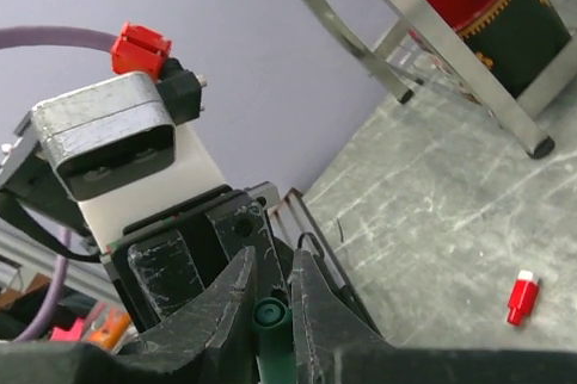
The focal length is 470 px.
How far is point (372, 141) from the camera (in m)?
0.663
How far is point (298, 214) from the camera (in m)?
0.717
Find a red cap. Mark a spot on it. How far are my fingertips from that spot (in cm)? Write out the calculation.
Where the fingertips would meet: at (274, 263), depth ≈ 14.9 cm
Red cap: at (521, 297), depth ≈ 34.0 cm
Ahead = object depth - fingertip depth = 34.0 - 14.9 = 19.1 cm
Right of the fingertips ≈ 17.3 cm
Down from the fingertips ≈ 4.9 cm
Total distance = sqrt(ahead^2 + right^2 + down^2) = sqrt(19.1^2 + 17.3^2 + 4.9^2) = 26.2 cm
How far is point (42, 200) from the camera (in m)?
0.230
